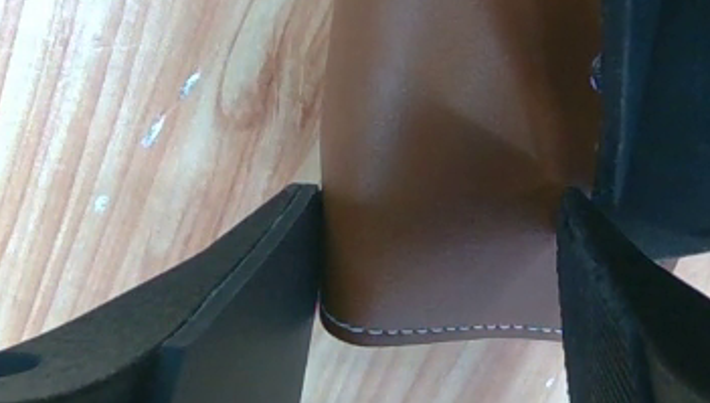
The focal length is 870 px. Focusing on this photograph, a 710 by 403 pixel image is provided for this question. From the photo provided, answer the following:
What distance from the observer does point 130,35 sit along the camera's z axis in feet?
0.49

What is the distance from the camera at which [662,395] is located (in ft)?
0.22

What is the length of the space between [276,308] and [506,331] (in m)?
0.06

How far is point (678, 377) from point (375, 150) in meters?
0.08

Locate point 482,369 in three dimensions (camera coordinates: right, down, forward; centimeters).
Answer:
(2.7, 3.5, 18.6)

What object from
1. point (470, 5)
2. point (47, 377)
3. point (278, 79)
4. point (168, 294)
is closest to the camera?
point (47, 377)

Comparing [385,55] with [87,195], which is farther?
[87,195]

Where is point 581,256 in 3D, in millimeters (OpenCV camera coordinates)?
(29, 7, 111)

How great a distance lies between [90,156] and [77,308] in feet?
0.10

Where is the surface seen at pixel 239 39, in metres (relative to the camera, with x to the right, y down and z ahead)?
(-0.019, -0.028, 0.151)

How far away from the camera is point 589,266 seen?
0.348ft

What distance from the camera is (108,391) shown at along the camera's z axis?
0.227 ft

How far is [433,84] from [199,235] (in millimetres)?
57

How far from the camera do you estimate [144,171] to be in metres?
0.16

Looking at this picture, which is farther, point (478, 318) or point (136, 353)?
point (478, 318)

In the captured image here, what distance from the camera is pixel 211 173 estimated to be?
161mm

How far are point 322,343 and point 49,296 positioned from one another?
0.05 m

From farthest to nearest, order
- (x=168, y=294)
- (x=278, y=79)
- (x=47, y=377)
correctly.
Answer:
(x=278, y=79)
(x=168, y=294)
(x=47, y=377)

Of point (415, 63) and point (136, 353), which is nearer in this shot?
point (136, 353)

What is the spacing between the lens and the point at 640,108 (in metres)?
0.11

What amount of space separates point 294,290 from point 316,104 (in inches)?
1.59

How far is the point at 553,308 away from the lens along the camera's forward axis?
158 millimetres

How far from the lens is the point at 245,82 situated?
15.4 cm
